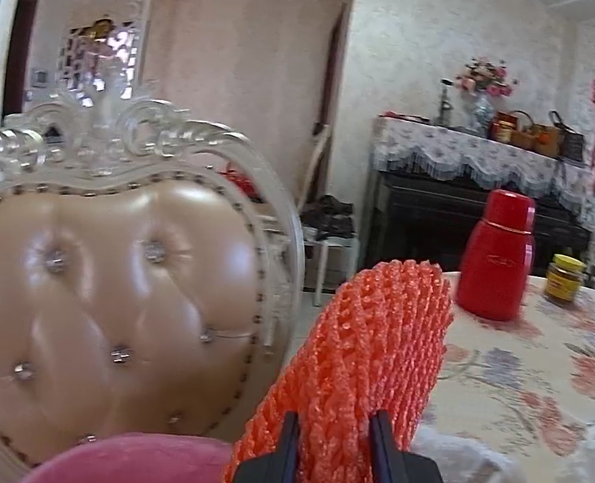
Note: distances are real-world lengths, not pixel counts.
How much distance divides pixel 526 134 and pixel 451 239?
960 mm

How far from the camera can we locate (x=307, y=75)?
3850 mm

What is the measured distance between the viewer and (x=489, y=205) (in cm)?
71.5

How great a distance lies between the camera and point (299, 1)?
3.637m

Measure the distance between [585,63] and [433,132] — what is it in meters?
1.546

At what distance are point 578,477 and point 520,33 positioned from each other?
3260 millimetres

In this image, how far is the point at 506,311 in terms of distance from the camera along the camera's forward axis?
695 mm

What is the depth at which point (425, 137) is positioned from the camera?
241.2 cm

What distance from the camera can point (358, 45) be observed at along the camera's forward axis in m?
2.606

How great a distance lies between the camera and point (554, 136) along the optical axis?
8.006ft

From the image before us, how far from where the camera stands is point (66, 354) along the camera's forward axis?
16.01 inches

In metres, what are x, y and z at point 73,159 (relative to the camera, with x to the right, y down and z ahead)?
(-0.269, -0.110, 0.448)

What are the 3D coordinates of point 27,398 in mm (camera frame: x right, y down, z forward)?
(-319, 161, 384)

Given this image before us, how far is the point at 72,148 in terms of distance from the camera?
44.5 centimetres

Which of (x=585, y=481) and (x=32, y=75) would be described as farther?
(x=32, y=75)

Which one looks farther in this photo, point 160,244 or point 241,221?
point 241,221

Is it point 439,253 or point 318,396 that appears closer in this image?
point 318,396

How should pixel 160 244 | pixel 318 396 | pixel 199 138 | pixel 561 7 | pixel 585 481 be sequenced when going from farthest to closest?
pixel 561 7, pixel 199 138, pixel 160 244, pixel 585 481, pixel 318 396

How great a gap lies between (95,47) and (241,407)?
3226mm

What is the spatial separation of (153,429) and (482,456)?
412 millimetres

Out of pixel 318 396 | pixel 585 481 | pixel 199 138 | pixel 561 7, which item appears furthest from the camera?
pixel 561 7

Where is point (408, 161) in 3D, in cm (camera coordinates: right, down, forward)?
(65.2, -49.8, 244.2)

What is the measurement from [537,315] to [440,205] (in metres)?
1.714
